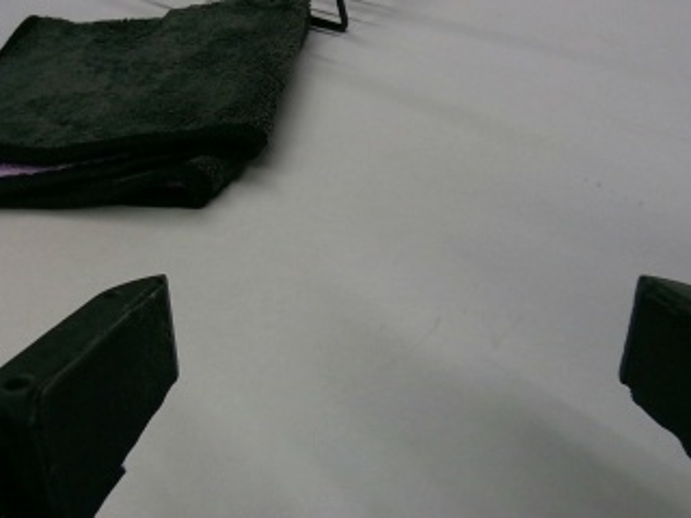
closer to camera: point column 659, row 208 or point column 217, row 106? Point column 659, row 208.
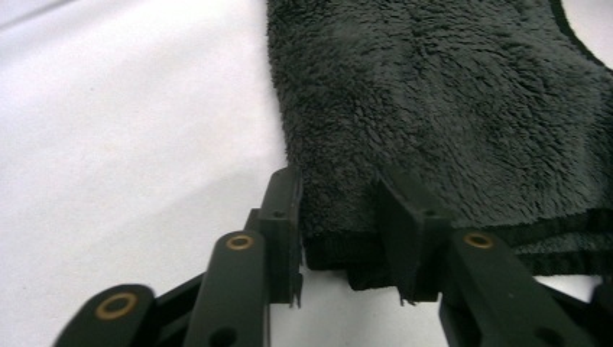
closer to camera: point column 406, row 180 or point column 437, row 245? Point column 437, row 245.
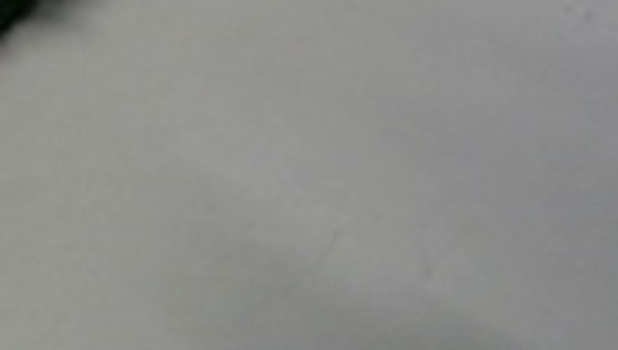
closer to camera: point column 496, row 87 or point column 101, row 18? Point column 496, row 87.
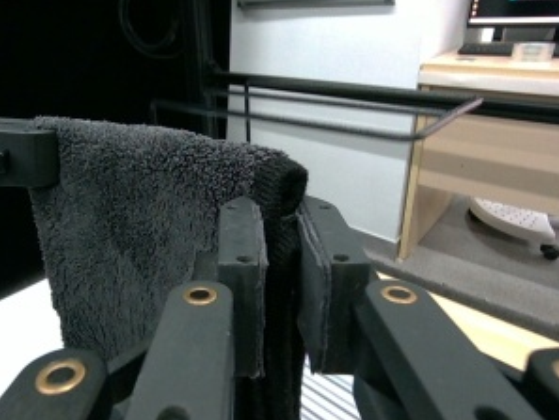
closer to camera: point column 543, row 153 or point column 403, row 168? Point column 543, row 153.
